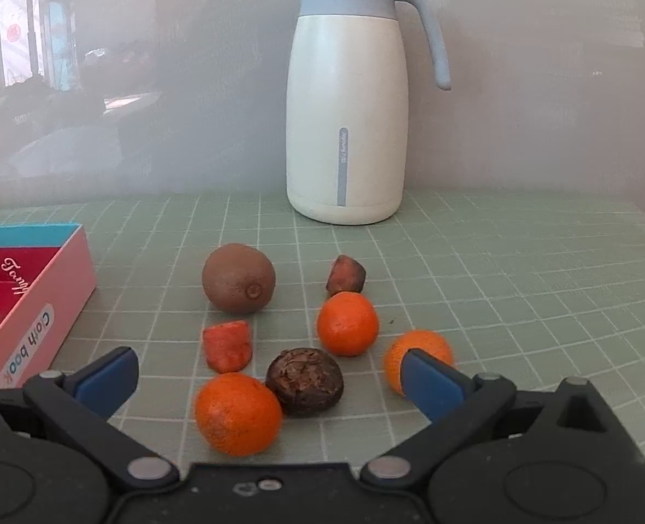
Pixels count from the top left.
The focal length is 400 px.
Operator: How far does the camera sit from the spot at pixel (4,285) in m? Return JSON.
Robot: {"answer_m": 0.280}
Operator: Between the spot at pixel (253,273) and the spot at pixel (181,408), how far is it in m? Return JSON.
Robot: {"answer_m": 0.098}
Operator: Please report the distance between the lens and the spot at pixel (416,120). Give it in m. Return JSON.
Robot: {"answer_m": 0.483}
